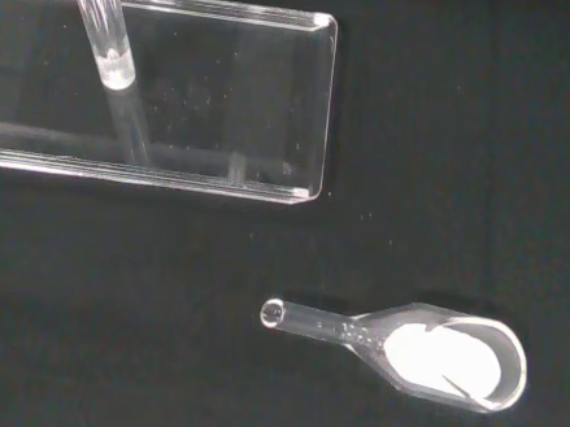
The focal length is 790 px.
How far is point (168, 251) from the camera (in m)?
0.34
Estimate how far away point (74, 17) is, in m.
0.39
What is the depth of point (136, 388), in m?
0.32
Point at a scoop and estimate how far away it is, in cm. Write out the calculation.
Location: (446, 356)
Endpoints: (262, 313), (526, 375)
Size in pixels = √((526 - 262)² + (375 - 313)²) = 271 px
Physical size ≈ 10.7 cm
Depth = focal length × physical size / size in pixels = 790 × 10.7 / 271 = 31.2 cm
